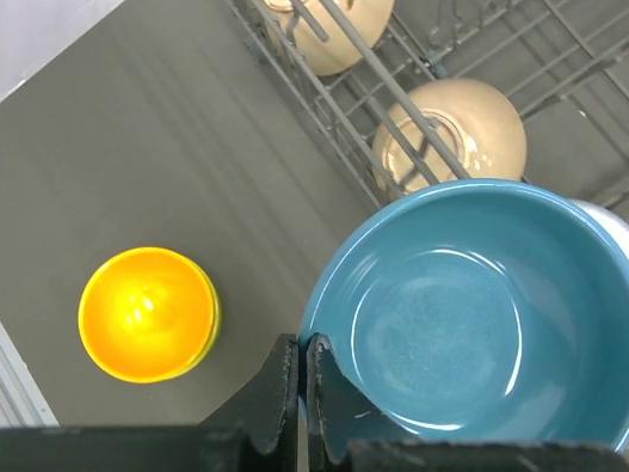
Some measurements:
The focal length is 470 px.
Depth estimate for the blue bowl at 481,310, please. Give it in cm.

18.2 centimetres

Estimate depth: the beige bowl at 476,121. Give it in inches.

12.4 inches

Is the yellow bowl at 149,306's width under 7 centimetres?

no

